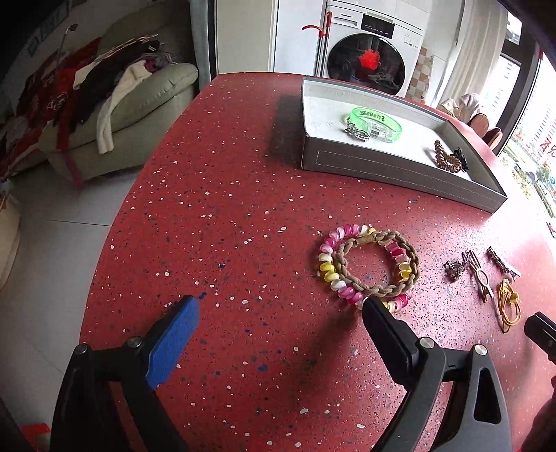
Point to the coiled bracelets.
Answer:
(368, 264)

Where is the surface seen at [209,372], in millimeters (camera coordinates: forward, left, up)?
(99, 40, -76)

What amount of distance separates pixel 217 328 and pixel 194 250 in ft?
0.186

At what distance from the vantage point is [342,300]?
126 millimetres

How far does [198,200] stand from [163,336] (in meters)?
0.120

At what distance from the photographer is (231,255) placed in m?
0.141

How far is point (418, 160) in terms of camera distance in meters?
0.216

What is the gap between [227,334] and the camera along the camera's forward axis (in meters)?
0.113

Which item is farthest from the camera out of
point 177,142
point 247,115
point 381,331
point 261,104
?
point 261,104

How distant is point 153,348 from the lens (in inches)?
2.52

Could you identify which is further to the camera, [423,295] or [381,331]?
[423,295]

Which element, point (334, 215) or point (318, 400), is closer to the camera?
point (318, 400)

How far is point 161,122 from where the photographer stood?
0.700m

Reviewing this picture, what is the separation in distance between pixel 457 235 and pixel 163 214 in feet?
0.903

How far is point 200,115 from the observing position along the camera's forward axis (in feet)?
0.829

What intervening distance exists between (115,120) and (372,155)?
974mm

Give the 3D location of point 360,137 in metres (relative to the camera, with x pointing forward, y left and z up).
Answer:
(0.218, -0.093, 0.116)

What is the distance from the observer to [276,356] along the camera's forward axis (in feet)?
0.350
